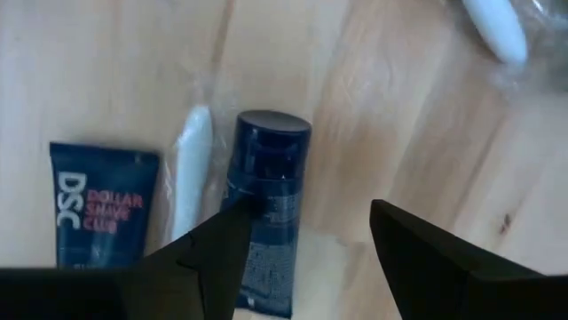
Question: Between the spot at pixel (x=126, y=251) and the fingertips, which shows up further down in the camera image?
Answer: The spot at pixel (x=126, y=251).

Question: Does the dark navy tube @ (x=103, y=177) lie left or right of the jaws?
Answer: Left.

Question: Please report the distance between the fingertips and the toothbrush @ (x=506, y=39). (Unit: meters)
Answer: 0.096 m.

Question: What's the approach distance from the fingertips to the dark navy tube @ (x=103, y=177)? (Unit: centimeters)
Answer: 1.5 cm.

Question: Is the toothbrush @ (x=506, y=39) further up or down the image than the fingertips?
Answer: Up.

